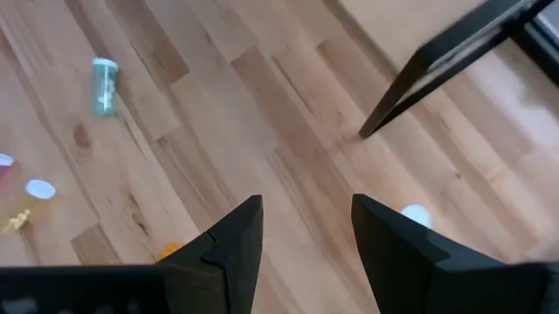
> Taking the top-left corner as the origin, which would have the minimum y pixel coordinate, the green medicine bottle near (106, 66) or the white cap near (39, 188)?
the green medicine bottle
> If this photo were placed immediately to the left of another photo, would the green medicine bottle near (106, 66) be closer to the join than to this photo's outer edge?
no
